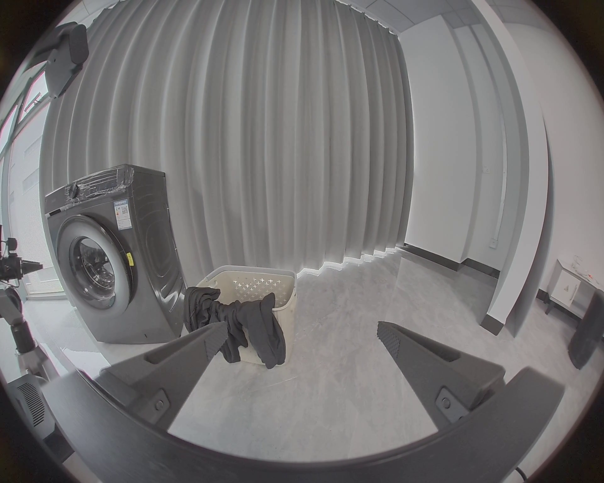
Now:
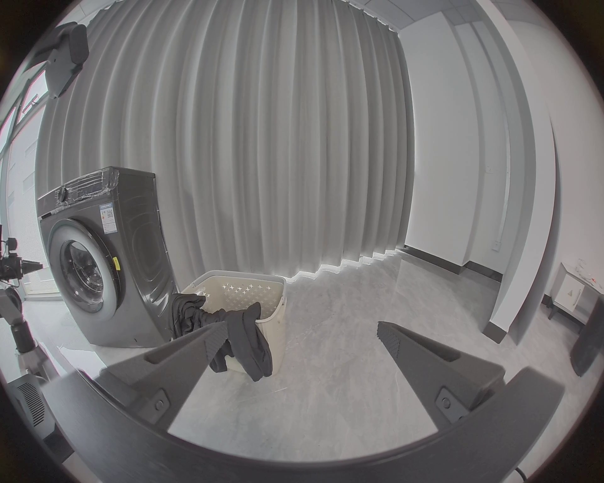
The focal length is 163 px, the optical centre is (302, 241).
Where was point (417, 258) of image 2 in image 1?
[416, 256]
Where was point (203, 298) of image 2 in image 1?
[218, 291]
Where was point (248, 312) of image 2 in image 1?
[265, 301]
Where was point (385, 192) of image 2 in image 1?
[386, 192]
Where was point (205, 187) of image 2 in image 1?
[214, 187]
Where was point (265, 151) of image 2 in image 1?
[271, 152]
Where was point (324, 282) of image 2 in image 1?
[328, 279]
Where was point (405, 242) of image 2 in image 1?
[405, 241]
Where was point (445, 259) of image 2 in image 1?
[444, 256]
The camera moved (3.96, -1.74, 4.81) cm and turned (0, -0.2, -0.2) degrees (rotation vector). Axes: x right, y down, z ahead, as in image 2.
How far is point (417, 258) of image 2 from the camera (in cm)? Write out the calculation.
In image 1: (416, 256)
Lens distortion: too large to triangulate
Depth by eye: about 161.4 cm
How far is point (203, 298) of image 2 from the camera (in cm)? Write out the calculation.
In image 1: (218, 291)
Lens distortion: too large to triangulate
Depth by eye: about 50.6 cm
